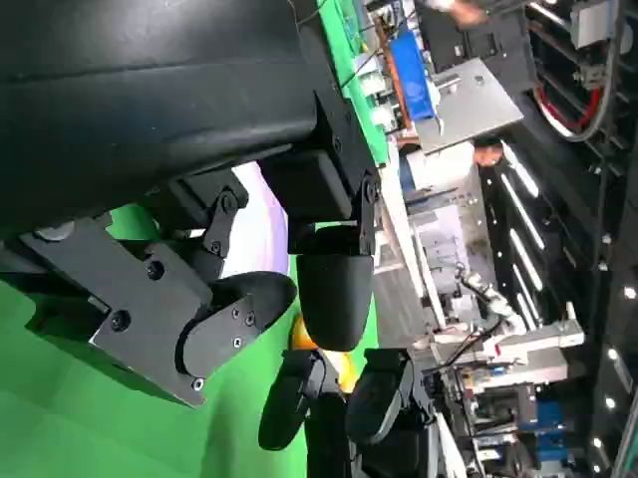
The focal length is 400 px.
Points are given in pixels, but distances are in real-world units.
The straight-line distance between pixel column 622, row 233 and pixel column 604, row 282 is three feet.
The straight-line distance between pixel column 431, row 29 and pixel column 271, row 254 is eight feet.
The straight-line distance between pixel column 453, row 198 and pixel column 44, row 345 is twenty feet.
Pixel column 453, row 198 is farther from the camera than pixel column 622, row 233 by five feet.
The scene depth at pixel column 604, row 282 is sixteen feet.
